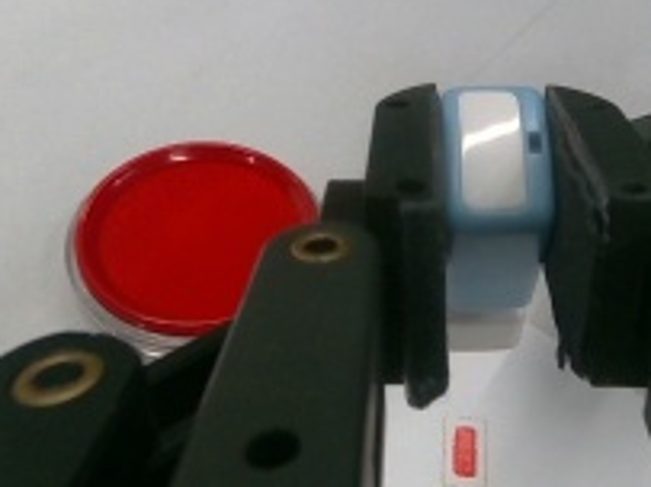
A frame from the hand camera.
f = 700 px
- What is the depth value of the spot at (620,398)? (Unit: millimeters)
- around 217 millimeters
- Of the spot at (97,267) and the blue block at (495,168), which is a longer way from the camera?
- the spot at (97,267)
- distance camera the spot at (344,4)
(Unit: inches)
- around 14 inches
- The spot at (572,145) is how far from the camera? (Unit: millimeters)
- around 91 millimeters
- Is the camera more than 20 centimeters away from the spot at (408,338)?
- no
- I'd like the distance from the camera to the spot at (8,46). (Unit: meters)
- around 0.30 meters
